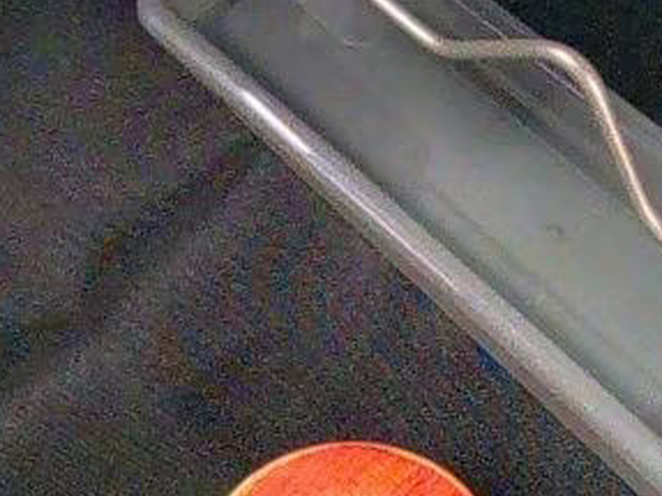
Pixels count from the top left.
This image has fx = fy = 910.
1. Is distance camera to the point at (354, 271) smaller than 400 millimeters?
Yes
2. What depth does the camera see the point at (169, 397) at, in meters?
0.205
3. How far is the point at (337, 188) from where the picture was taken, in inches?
8.4
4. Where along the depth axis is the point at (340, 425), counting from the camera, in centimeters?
20.4
